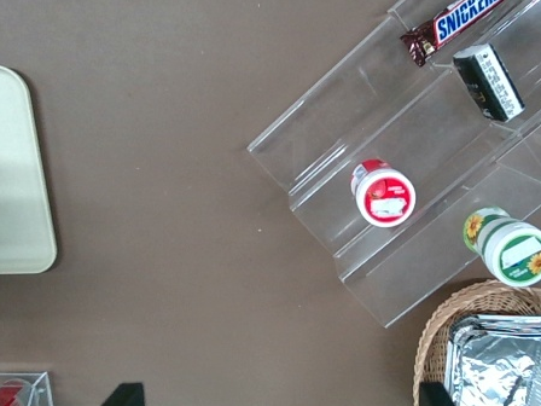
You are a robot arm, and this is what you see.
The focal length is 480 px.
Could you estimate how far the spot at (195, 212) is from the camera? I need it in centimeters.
~62.5 cm
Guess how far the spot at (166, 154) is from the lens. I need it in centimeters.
~60.9 cm
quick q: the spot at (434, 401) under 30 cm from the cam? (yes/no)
yes
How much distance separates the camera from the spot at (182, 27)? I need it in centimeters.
~56.7 cm
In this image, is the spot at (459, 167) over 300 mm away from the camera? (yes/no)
yes
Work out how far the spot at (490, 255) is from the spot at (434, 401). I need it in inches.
~11.1 in
